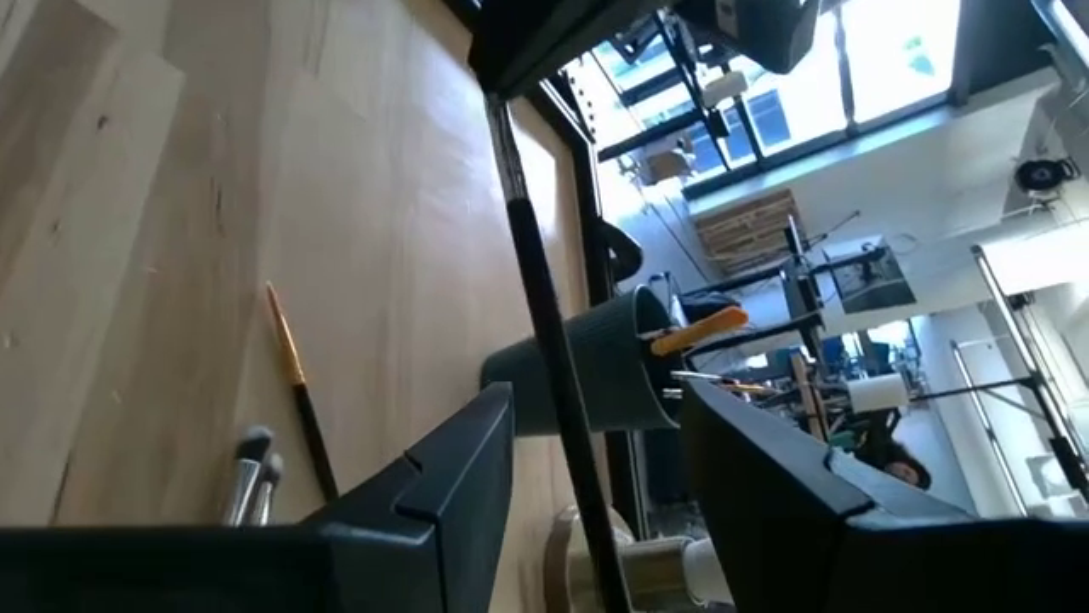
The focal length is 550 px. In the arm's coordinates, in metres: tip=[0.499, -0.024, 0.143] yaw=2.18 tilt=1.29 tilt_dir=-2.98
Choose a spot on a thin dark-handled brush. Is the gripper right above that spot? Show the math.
Thin dark-handled brush: pixel (293, 366)
Spot straight below the gripper: (198, 524)
Gap right in the image ≈ 0.011 m
Gap up in the image ≈ 0.065 m
Image right, in the arm's axes = (cos(yaw), sin(yaw)) = (cos(2.18), sin(2.18)) = (-0.572, 0.820)
Image up, in the arm's axes = (-sin(yaw), cos(yaw)) = (-0.820, -0.572)
Move = gap right × image right + gap up × image up = 0.011 × (-0.572, 0.820) + 0.065 × (-0.820, -0.572) = (-0.060, -0.028) m
Goal = tip + move = (0.499, -0.024) + (-0.060, -0.028) = (0.439, -0.052) m
Length of the move = √((-0.060)² + (-0.028)²) = 0.066 m
Lined up (within 0.02 m)? 0.066 ≥ 0.02, so no
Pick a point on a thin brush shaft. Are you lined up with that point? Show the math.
Thin brush shaft: pixel (312, 431)
Spot straight below the gripper: (198, 524)
Gap right in the image ≈ 0.029 m
Gap up in the image ≈ 0.045 m
Image right, in the arm's axes = (cos(yaw), sin(yaw)) = (cos(2.18), sin(2.18)) = (-0.572, 0.820)
Image up, in the arm's axes = (-sin(yaw), cos(yaw)) = (-0.820, -0.572)
Move = gap right × image right + gap up × image up = 0.029 × (-0.572, 0.820) + 0.045 × (-0.820, -0.572) = (-0.053, -0.002) m
Goal = tip + move = (0.499, -0.024) + (-0.053, -0.002) = (0.446, -0.026) m
Length of the move = √((-0.053)² + (-0.002)²) = 0.053 m
Lined up (within 0.02 m)? 0.053 ≥ 0.02, so no
